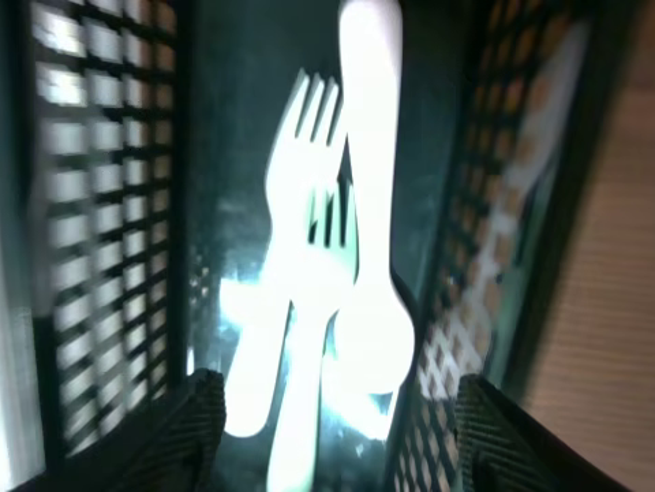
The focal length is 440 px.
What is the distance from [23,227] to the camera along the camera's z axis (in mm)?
107

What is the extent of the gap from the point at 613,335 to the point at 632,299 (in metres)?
0.018

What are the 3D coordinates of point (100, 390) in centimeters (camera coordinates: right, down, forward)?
(-7.6, 4.8, 14.9)

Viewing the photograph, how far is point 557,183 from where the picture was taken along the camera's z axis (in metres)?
0.093

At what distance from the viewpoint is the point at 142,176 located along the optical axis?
153mm

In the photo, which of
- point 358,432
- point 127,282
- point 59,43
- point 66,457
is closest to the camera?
point 59,43

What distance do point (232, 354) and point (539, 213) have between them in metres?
0.147

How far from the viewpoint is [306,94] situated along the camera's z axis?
0.165 m

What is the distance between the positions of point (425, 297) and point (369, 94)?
84 millimetres

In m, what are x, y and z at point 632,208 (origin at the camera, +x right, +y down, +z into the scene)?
(0.121, -0.015, 0.172)

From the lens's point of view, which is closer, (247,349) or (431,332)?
(431,332)

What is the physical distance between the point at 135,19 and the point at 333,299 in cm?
12.1

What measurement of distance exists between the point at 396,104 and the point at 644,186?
0.339ft

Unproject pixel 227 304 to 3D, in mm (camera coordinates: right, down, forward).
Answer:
(-43, 25, 192)

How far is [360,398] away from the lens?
20.3cm

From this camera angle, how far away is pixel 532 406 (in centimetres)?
20.2

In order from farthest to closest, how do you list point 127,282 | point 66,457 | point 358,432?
point 358,432
point 127,282
point 66,457

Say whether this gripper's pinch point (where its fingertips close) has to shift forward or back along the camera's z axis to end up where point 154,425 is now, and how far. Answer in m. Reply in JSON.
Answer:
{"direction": "back", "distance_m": 0.022}

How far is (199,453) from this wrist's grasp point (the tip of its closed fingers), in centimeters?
2.9

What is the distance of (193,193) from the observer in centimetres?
18.1

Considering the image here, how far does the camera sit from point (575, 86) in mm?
89

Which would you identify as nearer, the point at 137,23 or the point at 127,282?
the point at 137,23

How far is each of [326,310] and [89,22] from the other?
12.8cm

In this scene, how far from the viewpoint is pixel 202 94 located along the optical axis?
0.170m

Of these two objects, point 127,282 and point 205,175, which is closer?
point 127,282

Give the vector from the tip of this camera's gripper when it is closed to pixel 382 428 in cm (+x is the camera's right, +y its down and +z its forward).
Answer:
(2.4, 5.1, 11.2)

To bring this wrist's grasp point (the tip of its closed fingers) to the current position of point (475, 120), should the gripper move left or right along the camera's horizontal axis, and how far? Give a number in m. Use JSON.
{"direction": "right", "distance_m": 0.048}
